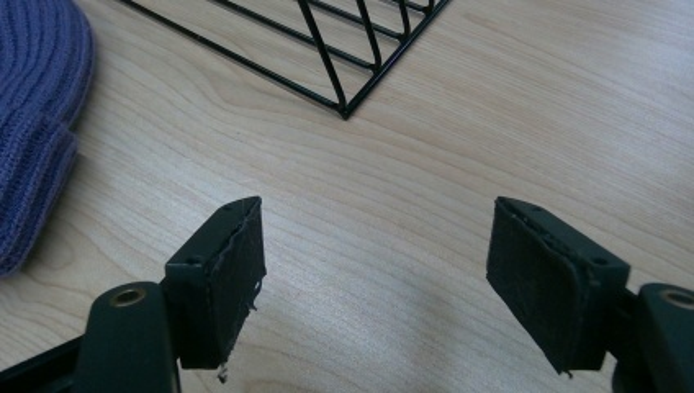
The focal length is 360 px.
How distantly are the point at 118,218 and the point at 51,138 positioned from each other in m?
0.04

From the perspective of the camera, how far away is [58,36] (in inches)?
6.79

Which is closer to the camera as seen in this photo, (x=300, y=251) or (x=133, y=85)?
(x=300, y=251)

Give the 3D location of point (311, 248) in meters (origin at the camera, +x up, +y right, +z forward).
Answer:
(-0.020, -0.013, 0.139)

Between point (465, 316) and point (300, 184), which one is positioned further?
point (300, 184)

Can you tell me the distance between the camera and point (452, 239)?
5.58 inches

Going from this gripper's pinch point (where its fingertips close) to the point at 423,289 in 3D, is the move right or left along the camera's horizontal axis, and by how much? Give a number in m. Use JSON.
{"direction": "right", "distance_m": 0.020}

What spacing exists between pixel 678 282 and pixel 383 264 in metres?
0.11

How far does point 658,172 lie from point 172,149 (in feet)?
0.72

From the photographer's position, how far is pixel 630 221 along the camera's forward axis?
5.83 inches

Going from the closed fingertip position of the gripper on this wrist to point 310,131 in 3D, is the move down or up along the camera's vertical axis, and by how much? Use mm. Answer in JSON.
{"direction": "up", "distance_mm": 36}

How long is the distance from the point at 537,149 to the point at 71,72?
0.22 m

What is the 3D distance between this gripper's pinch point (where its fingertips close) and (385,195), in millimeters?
40

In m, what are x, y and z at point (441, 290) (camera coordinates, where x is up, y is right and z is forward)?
(-0.035, 0.035, 0.132)

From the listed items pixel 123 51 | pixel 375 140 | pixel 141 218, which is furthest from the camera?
pixel 123 51

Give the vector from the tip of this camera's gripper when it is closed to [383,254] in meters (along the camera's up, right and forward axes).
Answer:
(-0.016, 0.006, 0.026)

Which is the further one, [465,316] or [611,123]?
[611,123]

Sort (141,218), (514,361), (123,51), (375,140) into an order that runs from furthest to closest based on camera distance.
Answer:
(123,51) > (375,140) > (141,218) > (514,361)

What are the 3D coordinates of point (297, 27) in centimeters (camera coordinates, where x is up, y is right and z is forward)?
(9.7, -2.8, 20.2)

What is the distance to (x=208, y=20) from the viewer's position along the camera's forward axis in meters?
0.20

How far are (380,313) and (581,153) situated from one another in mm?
121

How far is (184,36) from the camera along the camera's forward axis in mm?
197

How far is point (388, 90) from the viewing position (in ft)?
0.59

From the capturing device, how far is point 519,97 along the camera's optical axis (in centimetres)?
18.1

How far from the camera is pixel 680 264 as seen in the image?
0.458 ft

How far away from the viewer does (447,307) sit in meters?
0.13

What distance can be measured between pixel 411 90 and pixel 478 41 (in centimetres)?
5.8
